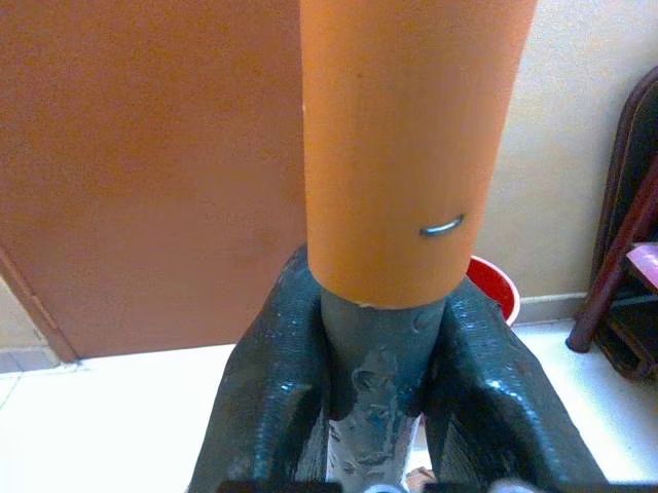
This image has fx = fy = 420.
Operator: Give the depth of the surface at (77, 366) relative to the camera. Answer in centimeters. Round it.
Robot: The camera's distance to the surface at (77, 366) comes out to 98 cm.
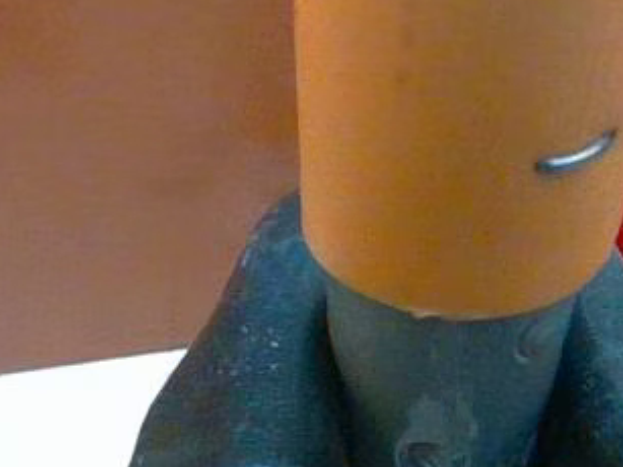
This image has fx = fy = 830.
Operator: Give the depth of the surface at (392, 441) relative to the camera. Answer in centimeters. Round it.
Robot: The camera's distance to the surface at (392, 441) comes out to 7 cm.
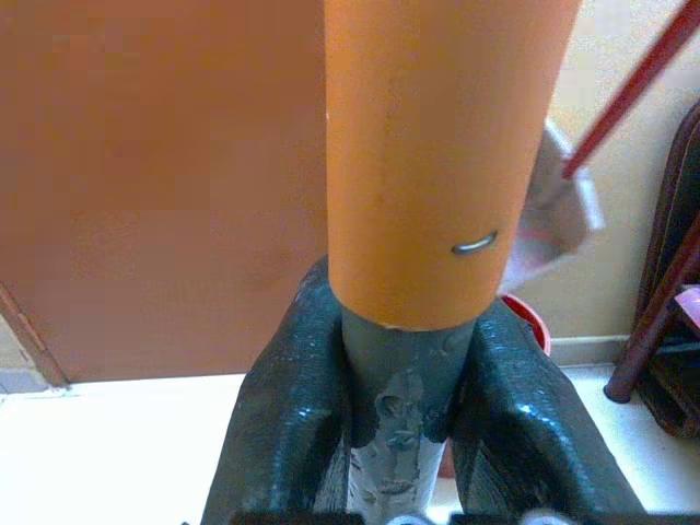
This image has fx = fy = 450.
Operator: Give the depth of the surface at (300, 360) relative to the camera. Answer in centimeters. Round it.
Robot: The camera's distance to the surface at (300, 360) comes out to 6 cm.
